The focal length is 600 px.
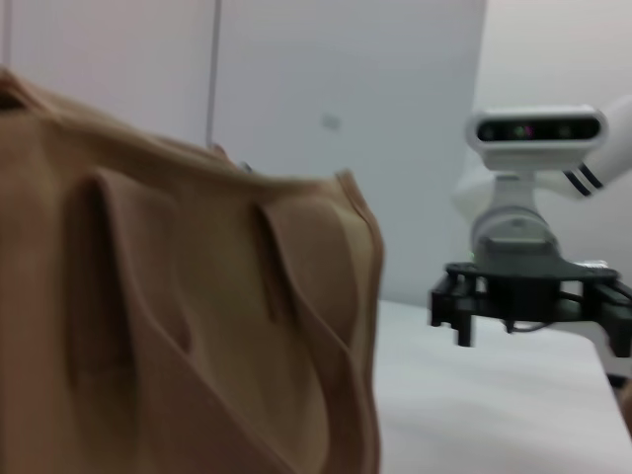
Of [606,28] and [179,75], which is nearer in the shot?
[179,75]

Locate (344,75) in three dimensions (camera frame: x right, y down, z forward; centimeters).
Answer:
(5.3, -25.3, 92.8)

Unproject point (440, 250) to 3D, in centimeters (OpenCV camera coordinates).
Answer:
(21.0, 1.7, 96.0)

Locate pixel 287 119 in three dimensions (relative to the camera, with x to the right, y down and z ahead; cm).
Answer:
(-3.4, -19.1, 95.6)

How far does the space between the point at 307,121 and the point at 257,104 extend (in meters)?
0.085

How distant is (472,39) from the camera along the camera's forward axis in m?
0.885

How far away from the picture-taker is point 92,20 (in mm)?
675

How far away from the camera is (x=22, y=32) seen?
58.5cm

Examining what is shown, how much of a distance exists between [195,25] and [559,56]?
1540 mm

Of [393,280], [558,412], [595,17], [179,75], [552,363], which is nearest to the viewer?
[558,412]

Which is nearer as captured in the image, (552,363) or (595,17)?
(552,363)

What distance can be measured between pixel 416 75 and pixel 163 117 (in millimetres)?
377

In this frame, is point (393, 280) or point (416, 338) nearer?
point (416, 338)

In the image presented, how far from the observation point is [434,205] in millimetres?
945

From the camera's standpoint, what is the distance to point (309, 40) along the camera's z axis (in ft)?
3.023

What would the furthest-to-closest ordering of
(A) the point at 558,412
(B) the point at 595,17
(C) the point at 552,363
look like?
(B) the point at 595,17
(C) the point at 552,363
(A) the point at 558,412

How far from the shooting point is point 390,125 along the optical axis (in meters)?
0.933

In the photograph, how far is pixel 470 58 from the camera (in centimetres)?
89.4

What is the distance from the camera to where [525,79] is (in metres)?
2.055

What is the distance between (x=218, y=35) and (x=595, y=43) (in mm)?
1538

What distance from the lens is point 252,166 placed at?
996 millimetres

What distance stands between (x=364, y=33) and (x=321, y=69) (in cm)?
8.3

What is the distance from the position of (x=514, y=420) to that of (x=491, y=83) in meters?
1.721
